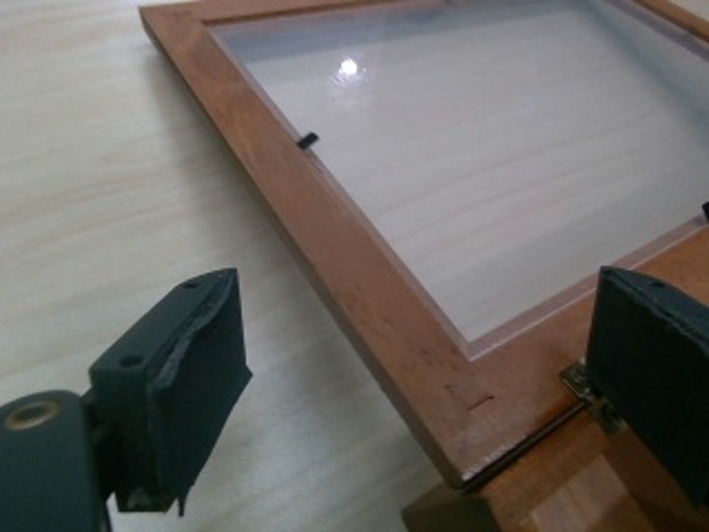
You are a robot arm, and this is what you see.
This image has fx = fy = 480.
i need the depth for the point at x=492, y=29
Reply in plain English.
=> The range from the camera to the point at x=492, y=29 is 25.1 centimeters.
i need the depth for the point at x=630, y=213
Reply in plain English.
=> The range from the camera to the point at x=630, y=213 is 20.2 centimeters.
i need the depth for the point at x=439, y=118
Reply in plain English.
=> The range from the camera to the point at x=439, y=118 is 20.7 centimeters.
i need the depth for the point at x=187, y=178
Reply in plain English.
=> The range from the camera to the point at x=187, y=178 is 16.6 centimeters.
